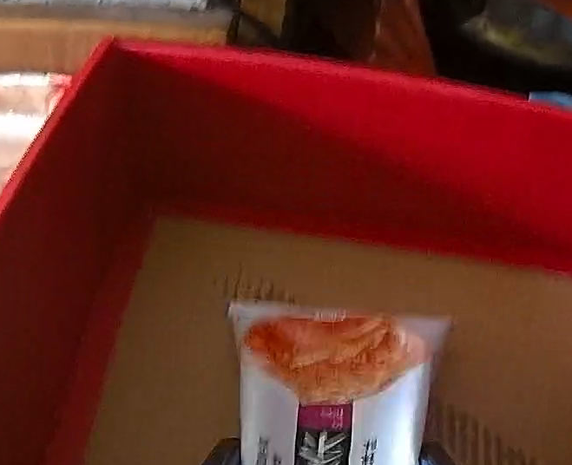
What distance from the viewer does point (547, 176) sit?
0.206m

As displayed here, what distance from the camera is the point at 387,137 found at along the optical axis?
20.9cm

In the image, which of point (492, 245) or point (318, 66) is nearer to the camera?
point (318, 66)

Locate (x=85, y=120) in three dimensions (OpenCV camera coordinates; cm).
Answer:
(-5.9, -3.4, 18.5)

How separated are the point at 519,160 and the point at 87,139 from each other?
137mm

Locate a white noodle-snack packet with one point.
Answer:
(337,427)

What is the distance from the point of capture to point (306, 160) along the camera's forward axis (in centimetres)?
22.0

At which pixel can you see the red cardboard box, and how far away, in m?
(337, 140), 0.213 m

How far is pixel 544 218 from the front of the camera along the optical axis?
218 millimetres

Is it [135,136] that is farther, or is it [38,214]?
[135,136]

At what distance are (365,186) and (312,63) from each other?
49 millimetres

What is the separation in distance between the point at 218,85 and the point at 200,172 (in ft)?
0.119

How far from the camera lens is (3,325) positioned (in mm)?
145

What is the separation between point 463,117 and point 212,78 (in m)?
0.080

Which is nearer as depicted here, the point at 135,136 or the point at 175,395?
the point at 175,395

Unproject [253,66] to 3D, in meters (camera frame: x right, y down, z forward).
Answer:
(-0.010, -0.052, 0.198)

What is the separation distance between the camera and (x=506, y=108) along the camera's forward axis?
192 millimetres

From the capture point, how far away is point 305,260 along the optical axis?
0.740 ft

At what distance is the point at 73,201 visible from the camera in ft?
0.600
